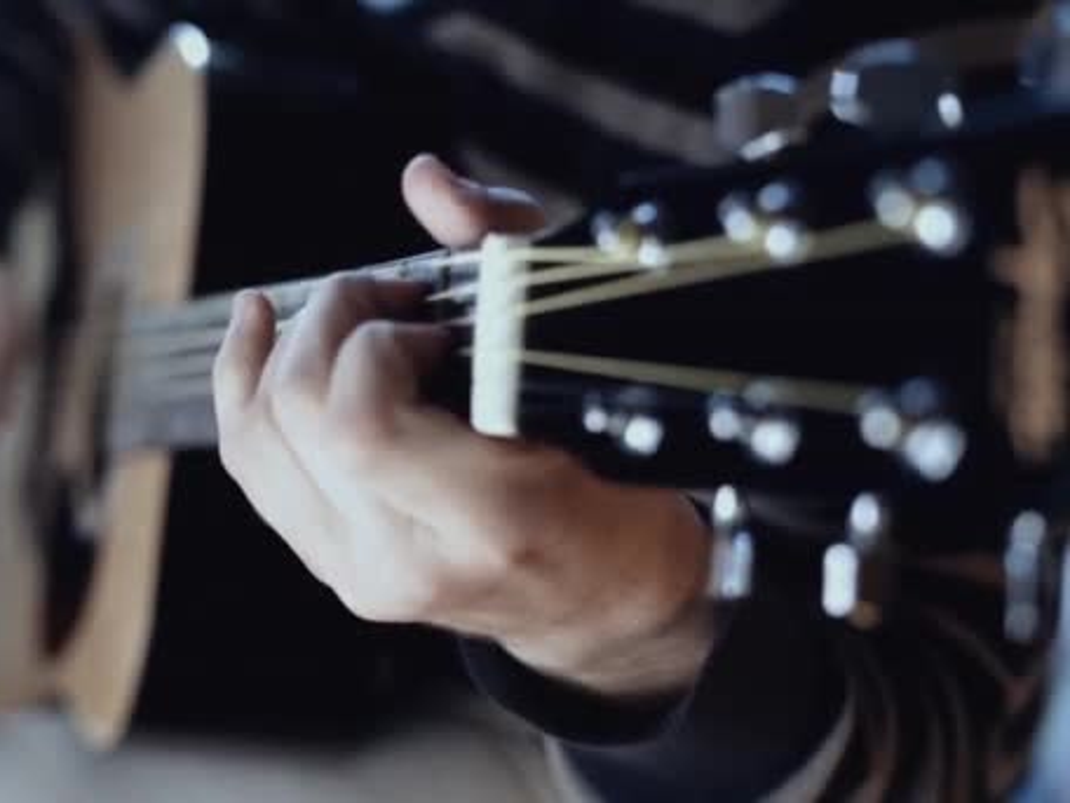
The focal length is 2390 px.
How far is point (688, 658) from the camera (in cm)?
80.2
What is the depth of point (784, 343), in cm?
64.8
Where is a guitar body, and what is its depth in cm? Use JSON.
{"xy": [64, 437], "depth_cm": 128.1}
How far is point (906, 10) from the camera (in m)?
0.905
